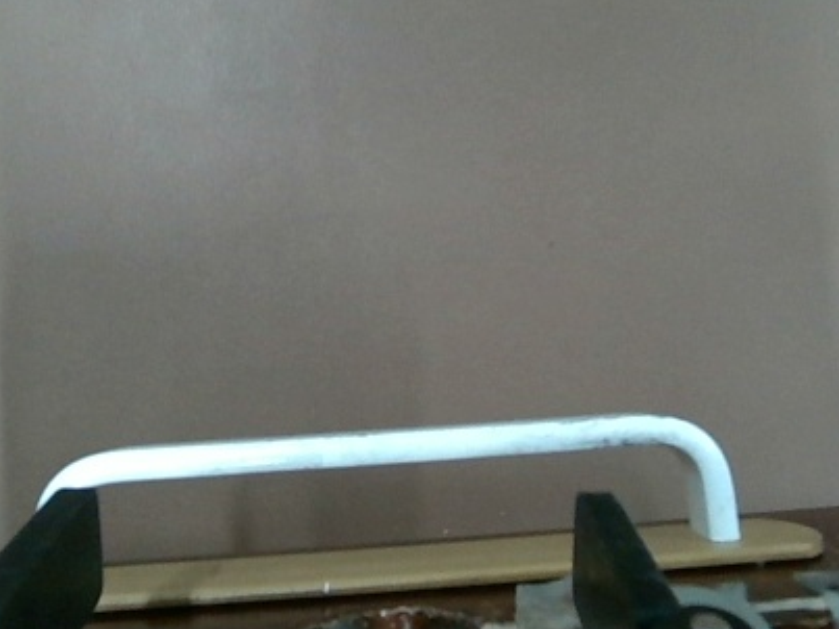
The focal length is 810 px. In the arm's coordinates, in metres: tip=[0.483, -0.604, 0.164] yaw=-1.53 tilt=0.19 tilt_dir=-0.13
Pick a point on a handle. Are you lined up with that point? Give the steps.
Handle: at (400, 446)
Where the gripper would land: (350, 421)
Error right in the picture ≈ 0.014 m
Error up in the picture ≈ 0.010 m, after correcting for the viewing angle (in raw pixels, the point is below the landing spot)
Picture right, in the arm's axes = (cos(yaw), sin(yaw)) = (cos(-1.53), sin(-1.53)) = (0.041, -0.999)
Picture up, in the arm's axes = (-sin(yaw), cos(yaw)) = (0.999, 0.041)
Move = error right · picture right + error up · picture up = 0.014 · (0.041, -0.999) + 0.010 · (0.999, 0.041) = (0.011, -0.014) m
Goal = tip + move = (0.483, -0.604) + (0.011, -0.014) = (0.494, -0.618) m
Distance to move = √(0.011² + (-0.014)²) = 0.018 m
Lined up (within 0.02 m)? 0.018 < 0.02, so yes
